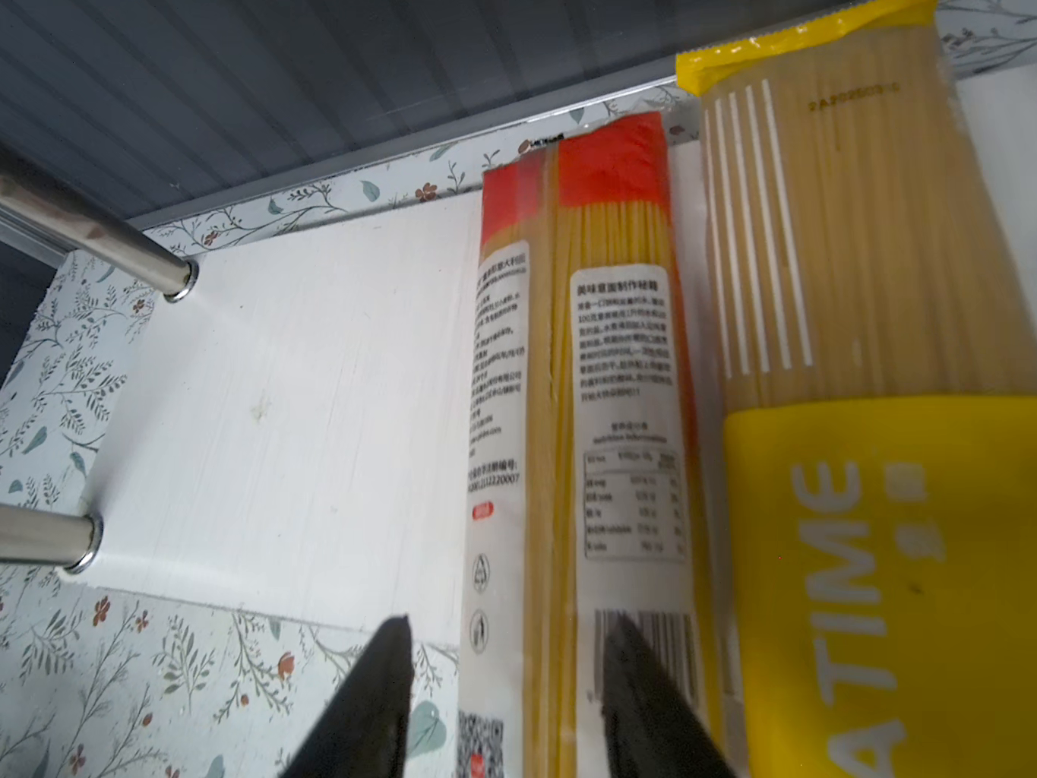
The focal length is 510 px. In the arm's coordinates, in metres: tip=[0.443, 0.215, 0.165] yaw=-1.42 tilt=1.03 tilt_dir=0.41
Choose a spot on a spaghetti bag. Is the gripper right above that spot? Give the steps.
Spaghetti bag: at (586, 521)
Going straight down, the gripper lands at: (579, 647)
Error right in the image: about 0.005 m
Error up in the image: about 0.031 m
Image right, in the arm's axes = (cos(yaw), sin(yaw)) = (cos(-1.42), sin(-1.42)) = (0.150, -0.989)
Image up, in the arm's axes = (-sin(yaw), cos(yaw)) = (0.989, 0.150)
Move = error right * image right + error up * image up = 0.005 * (0.150, -0.989) + 0.031 * (0.989, 0.150) = (0.031, 0.000) m
Target = tip + move = (0.443, 0.215) + (0.031, 0.000) = (0.474, 0.215) m
Length of the move = sqrt(0.031^2 + 0.000^2) = 0.031 m
Lined up (within 0.02 m)? 0.031 >= 0.02, so no
